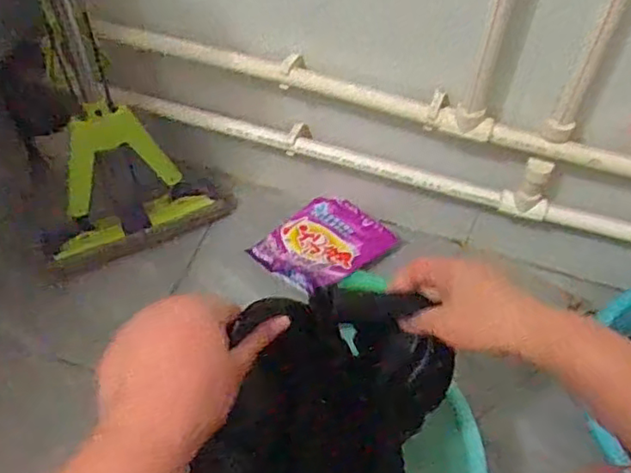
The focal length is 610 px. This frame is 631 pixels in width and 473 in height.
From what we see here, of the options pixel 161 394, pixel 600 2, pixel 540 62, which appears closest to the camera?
pixel 161 394

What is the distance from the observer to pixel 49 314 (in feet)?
3.008

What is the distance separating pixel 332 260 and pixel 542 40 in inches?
17.14

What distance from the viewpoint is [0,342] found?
883 mm

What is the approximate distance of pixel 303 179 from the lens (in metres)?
1.080

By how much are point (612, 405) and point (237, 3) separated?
66.0 cm

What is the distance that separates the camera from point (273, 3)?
0.798 meters

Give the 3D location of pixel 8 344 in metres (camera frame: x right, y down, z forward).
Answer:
(-0.446, 0.157, 0.890)

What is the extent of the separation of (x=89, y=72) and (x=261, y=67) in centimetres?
22.1

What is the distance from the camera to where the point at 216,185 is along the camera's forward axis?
991mm

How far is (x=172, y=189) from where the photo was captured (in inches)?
37.43

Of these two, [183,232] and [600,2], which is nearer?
[600,2]

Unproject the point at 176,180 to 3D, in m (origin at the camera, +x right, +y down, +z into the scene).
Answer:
(-0.215, -0.087, 0.949)

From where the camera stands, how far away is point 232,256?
1000 mm

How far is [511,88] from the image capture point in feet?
2.361

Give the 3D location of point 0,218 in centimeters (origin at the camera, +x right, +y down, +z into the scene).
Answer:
(-43.9, -2.6, 85.7)

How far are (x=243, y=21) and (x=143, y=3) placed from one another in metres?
0.134

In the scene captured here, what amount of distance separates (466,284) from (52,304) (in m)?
0.688

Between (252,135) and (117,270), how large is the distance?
297 millimetres

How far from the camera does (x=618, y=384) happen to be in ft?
1.244

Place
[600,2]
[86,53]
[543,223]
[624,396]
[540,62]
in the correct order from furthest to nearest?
[543,223], [86,53], [540,62], [600,2], [624,396]

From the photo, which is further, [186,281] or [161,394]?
[186,281]

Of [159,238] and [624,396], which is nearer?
[624,396]
